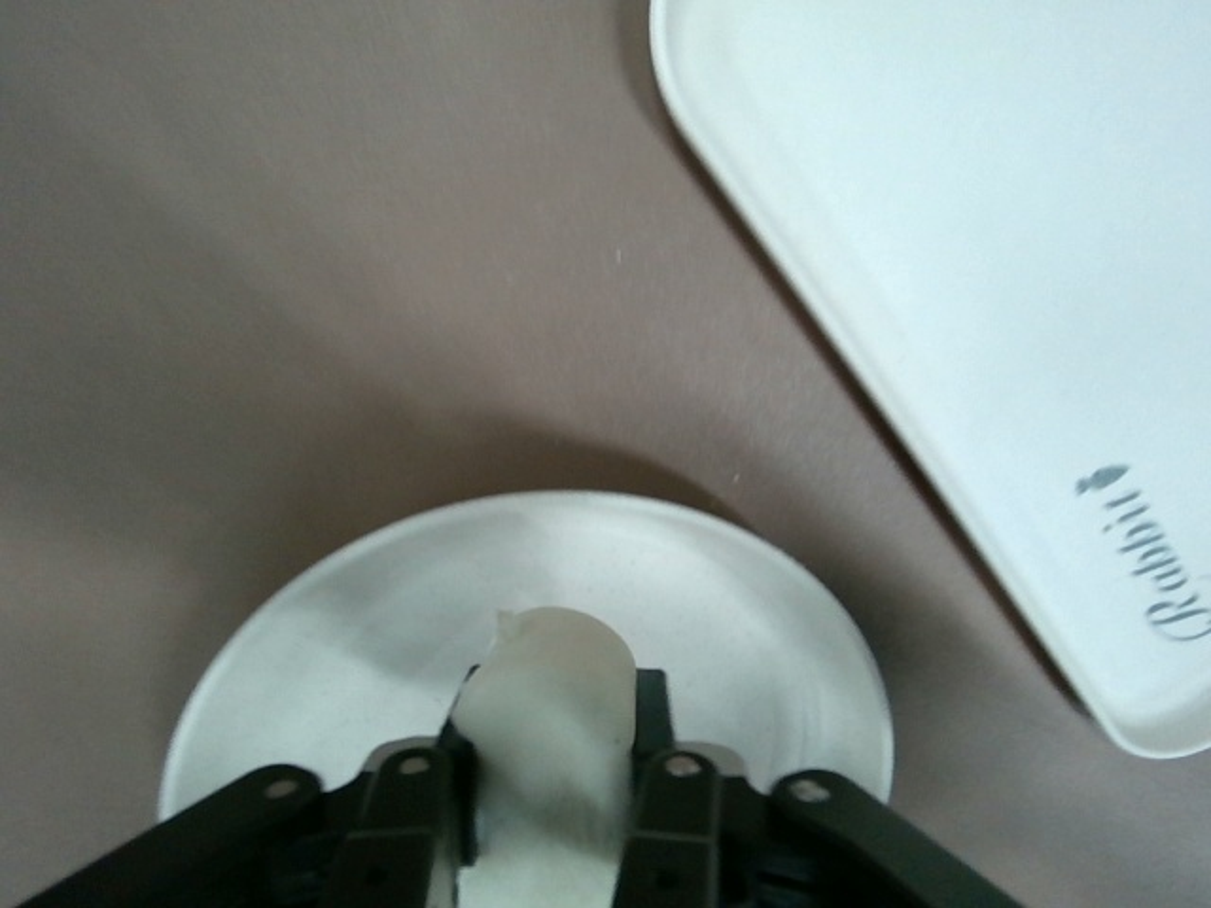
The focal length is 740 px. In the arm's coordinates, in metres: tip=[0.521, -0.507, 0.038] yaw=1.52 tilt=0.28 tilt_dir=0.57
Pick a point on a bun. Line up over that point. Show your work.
Bun: at (547, 723)
Spot straight below the gripper: (549, 640)
Gap right in the picture ≈ -0.006 m
Gap up in the picture ≈ 0.030 m (measured in the arm's xy plane; from this camera angle, the point appears below the landing spot)
Picture right, in the arm's axes = (cos(yaw), sin(yaw)) = (cos(1.52), sin(1.52)) = (0.051, 0.999)
Picture up, in the arm's axes = (-sin(yaw), cos(yaw)) = (-0.999, 0.051)
Move = gap right * picture right + gap up * picture up = -0.006 * (0.051, 0.999) + 0.030 * (-0.999, 0.051) = (-0.030, -0.004) m
Target = tip + move = (0.521, -0.507) + (-0.030, -0.004) = (0.491, -0.511) m
Length of the move = sqrt((-0.030)^2 + (-0.004)^2) = 0.030 m
Lined up to begin with (within 0.02 m)? 0.030 >= 0.02, so no
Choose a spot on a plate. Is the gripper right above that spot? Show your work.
Plate: at (757, 608)
Spot straight below the gripper: (549, 640)
Gap right in the picture ≈ 0.057 m
Gap up in the picture ≈ 0.010 m
Picture right, in the arm's axes = (cos(yaw), sin(yaw)) = (cos(1.52), sin(1.52)) = (0.051, 0.999)
Picture up, in the arm's axes = (-sin(yaw), cos(yaw)) = (-0.999, 0.051)
Move = gap right * picture right + gap up * picture up = 0.057 * (0.051, 0.999) + 0.010 * (-0.999, 0.051) = (-0.007, 0.057) m
Target = tip + move = (0.521, -0.507) + (-0.007, 0.057) = (0.514, -0.450) m
Length of the move = sqrt((-0.007)^2 + 0.057^2) = 0.057 m
Lined up (within 0.02 m)? 0.057 >= 0.02, so no
